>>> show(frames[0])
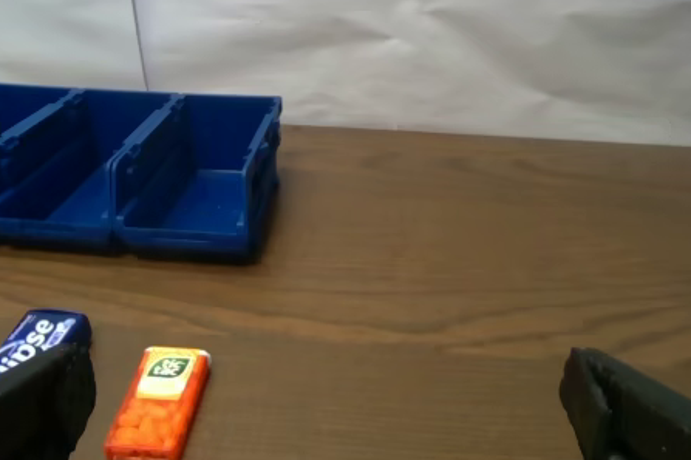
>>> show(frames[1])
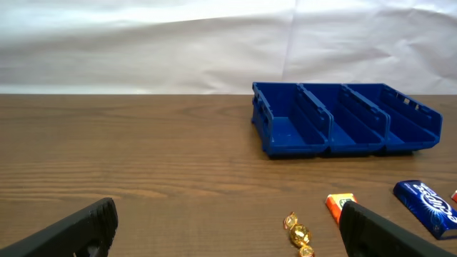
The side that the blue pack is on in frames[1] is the right.
